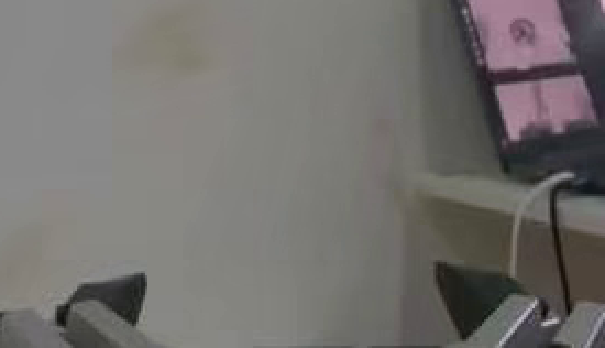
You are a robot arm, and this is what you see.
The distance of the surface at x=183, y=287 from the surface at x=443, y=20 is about 0.384 m.
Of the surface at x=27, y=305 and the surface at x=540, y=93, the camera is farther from the surface at x=540, y=93.
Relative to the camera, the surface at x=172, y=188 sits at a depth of 0.670 m.
